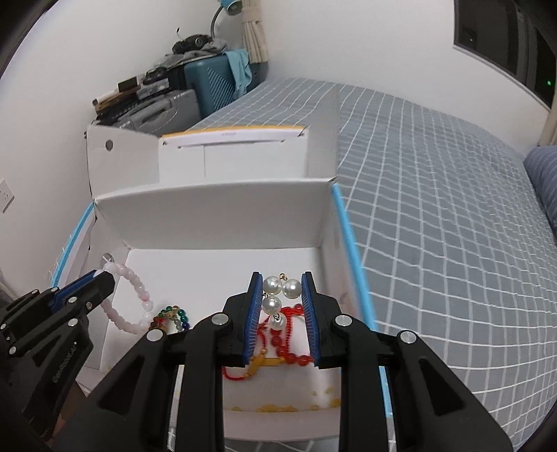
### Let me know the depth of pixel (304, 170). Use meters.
The camera is 0.438 m from pixel (304, 170).

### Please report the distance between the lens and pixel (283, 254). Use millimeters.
Pixel (283, 254) sits about 303 mm away.

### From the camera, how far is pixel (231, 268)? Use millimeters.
Estimated at 288 mm.

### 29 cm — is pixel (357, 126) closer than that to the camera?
no

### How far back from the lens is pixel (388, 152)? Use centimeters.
That's 53.5 cm.

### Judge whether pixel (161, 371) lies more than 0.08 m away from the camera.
no

